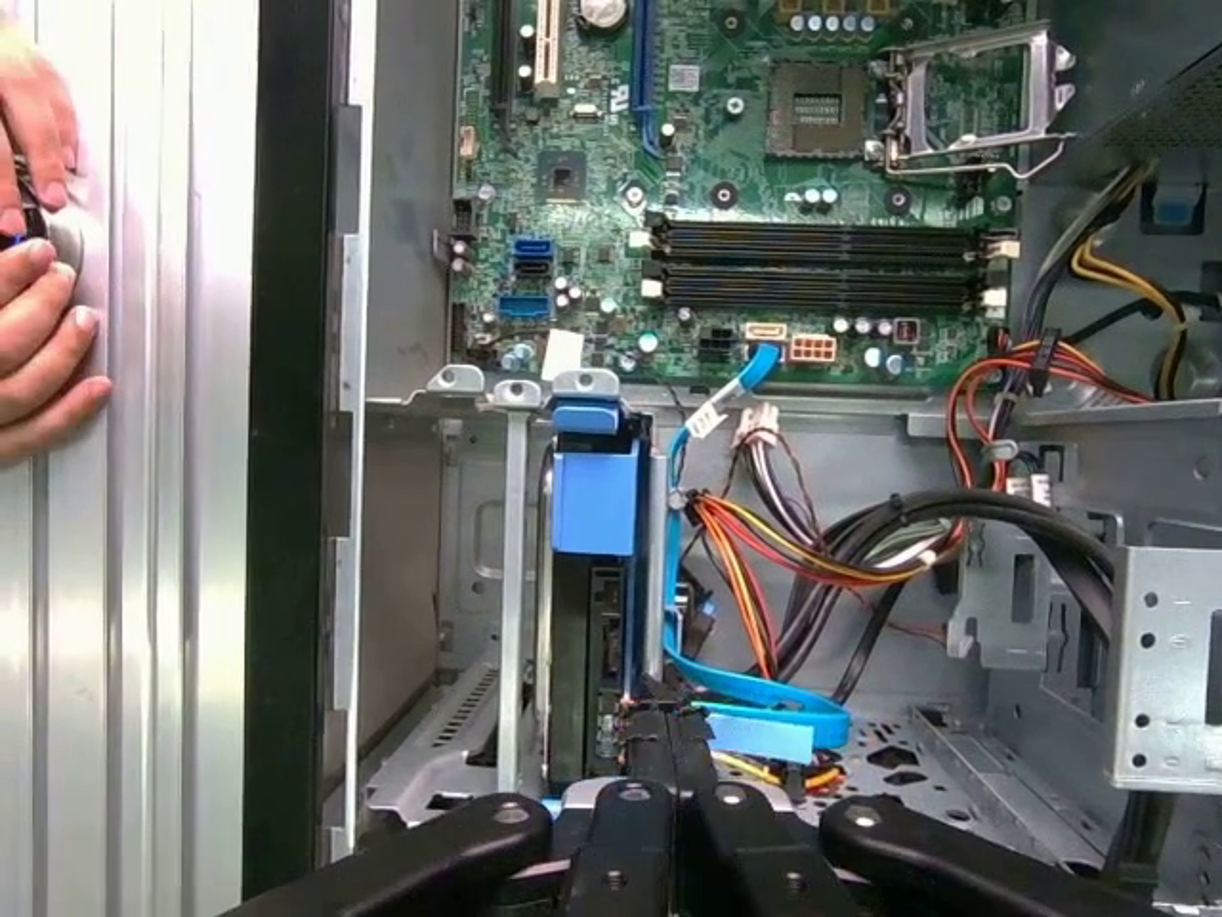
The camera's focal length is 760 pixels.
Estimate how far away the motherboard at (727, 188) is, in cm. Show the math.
Actual size ≈ 24.3 cm
Opposite edges: (455, 180), (1018, 197)
Size in the image = sqrt((1018 - 455)^2 + (197 - 180)^2) = 563 px
Distance = focal length * actual size / size in the image = 760 * 24.3 / 563 = 32.8 cm
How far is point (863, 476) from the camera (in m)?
0.337
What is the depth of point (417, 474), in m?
0.314
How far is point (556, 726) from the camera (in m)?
0.202
